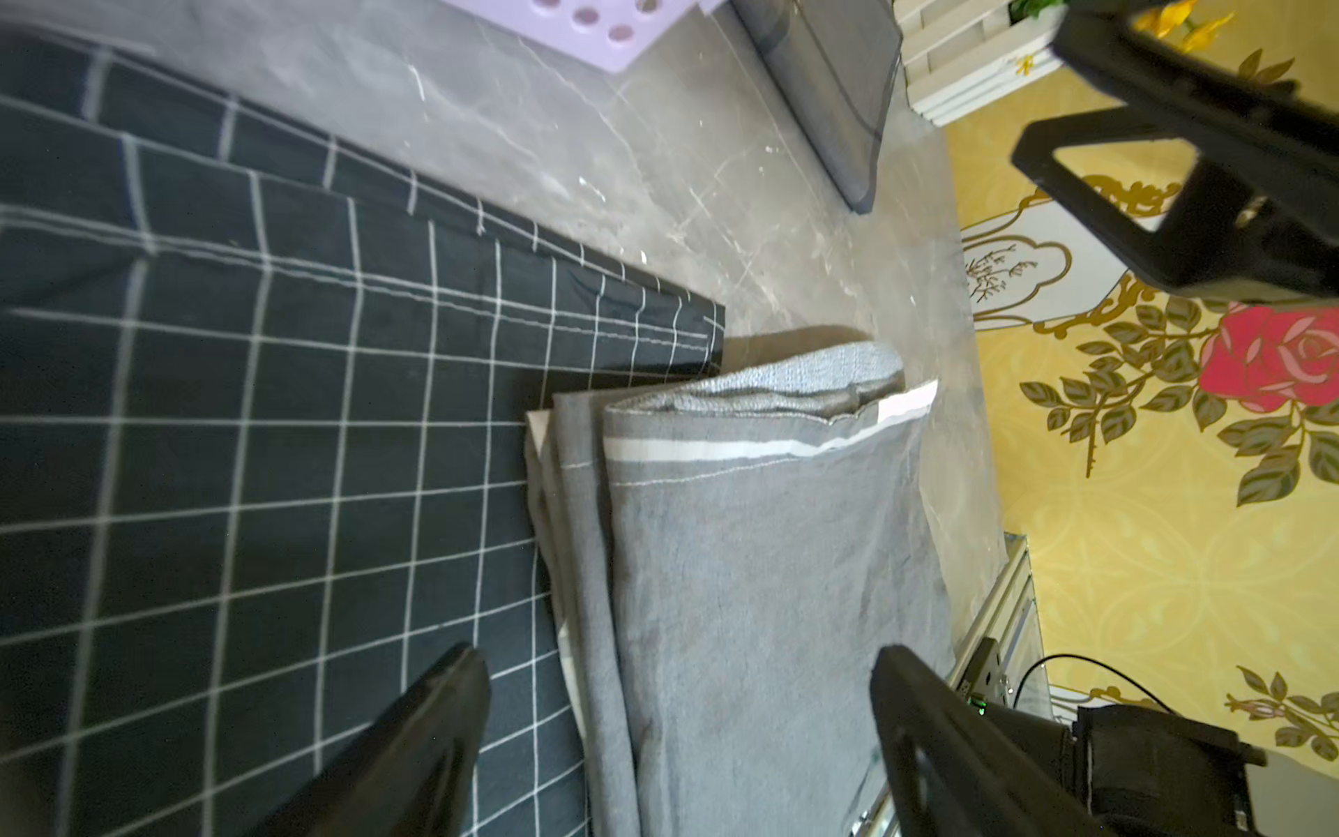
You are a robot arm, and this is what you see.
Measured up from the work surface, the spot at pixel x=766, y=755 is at 20mm.
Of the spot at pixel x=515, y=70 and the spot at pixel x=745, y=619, the spot at pixel x=745, y=619 is higher.
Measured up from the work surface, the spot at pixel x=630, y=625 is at 18mm.
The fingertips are 69mm off the work surface.
